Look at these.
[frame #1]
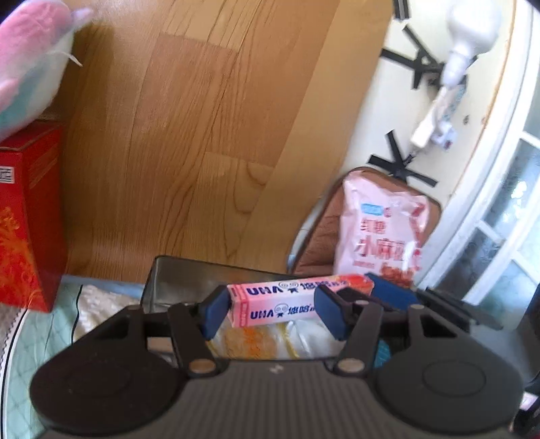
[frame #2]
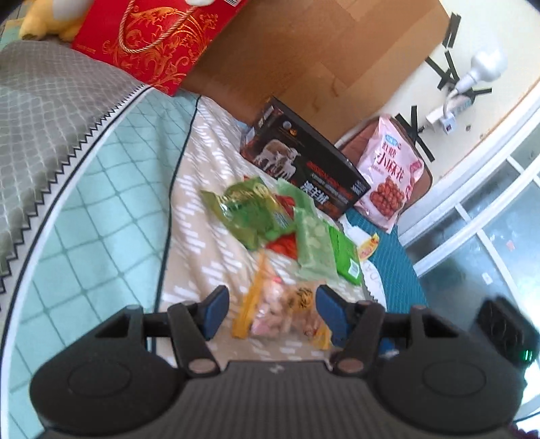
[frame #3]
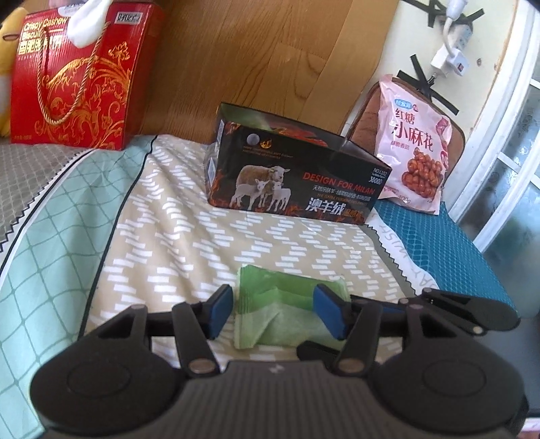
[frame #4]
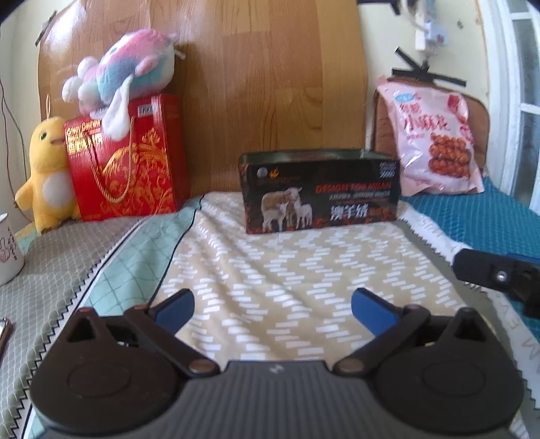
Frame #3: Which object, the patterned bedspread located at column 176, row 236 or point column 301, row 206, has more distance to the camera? point column 301, row 206
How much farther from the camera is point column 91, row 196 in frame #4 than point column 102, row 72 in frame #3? 153 mm
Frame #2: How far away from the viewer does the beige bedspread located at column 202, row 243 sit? ~179 mm
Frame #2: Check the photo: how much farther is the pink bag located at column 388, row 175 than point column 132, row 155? ~341 mm
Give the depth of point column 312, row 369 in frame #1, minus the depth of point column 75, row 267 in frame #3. -60 mm
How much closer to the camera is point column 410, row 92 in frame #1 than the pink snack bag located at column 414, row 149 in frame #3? 56 mm
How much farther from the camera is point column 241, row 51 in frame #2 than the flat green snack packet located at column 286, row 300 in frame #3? 209 mm
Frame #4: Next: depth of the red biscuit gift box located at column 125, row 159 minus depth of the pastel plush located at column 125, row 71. ~84 mm
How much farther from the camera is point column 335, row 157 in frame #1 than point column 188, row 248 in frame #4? 54 mm
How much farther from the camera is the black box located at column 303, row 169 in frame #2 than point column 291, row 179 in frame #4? 74 mm
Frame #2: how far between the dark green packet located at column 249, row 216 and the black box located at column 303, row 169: ~157 mm
